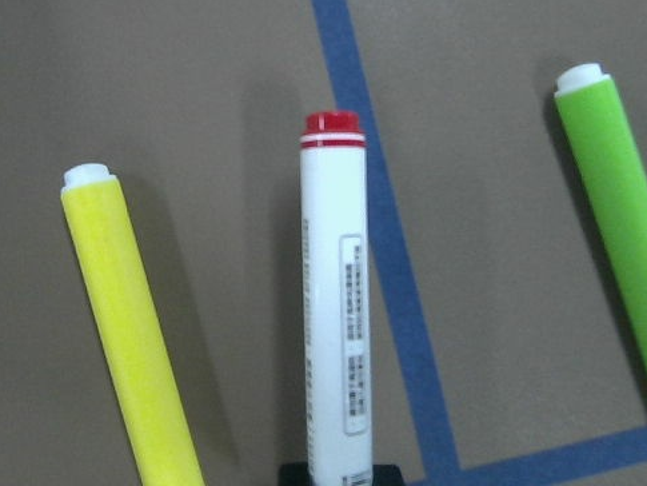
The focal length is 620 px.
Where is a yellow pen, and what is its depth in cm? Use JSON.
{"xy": [91, 195], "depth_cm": 18.5}
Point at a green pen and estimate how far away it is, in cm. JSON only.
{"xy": [590, 106], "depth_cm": 18.6}
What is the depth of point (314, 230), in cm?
15.1
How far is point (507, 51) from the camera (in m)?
0.204
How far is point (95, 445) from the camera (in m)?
0.195
